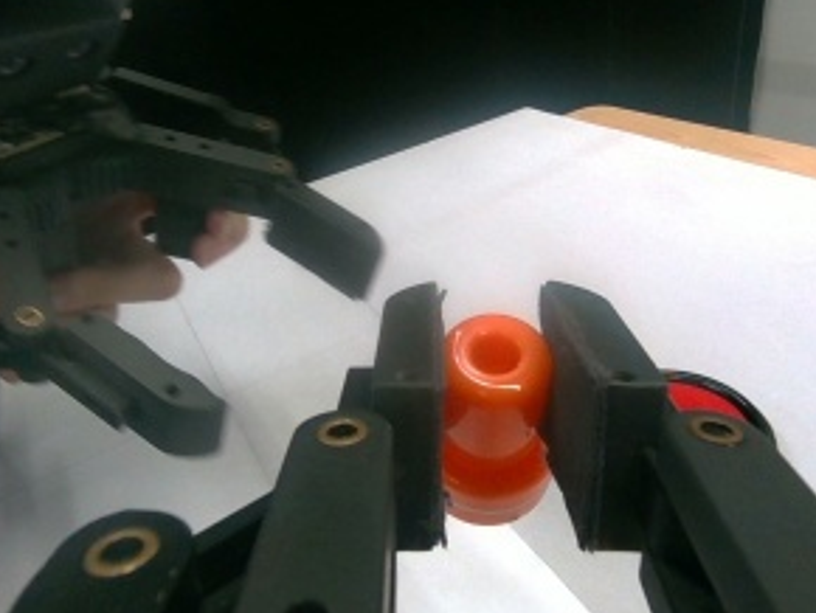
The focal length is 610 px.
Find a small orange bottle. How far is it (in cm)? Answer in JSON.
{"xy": [499, 352], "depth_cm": 9.3}
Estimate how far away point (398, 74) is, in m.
0.856
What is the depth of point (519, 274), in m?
0.362
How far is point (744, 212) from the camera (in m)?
0.385
